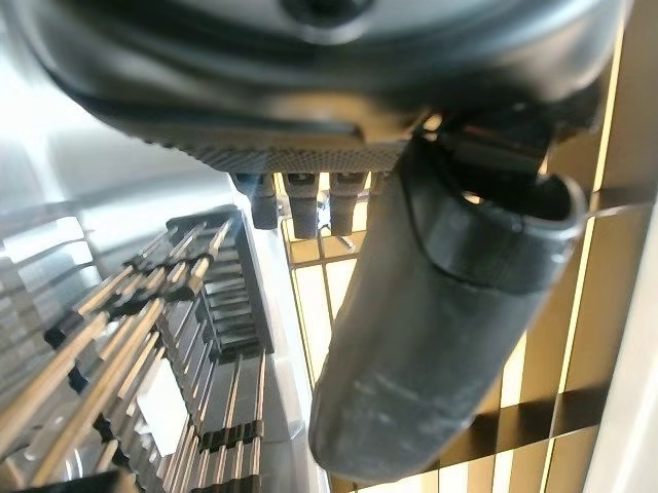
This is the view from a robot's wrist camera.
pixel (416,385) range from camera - 6.2 centimeters
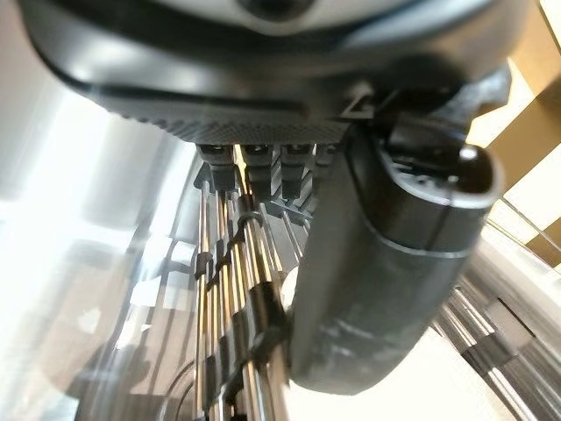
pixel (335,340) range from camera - 6.5 centimeters
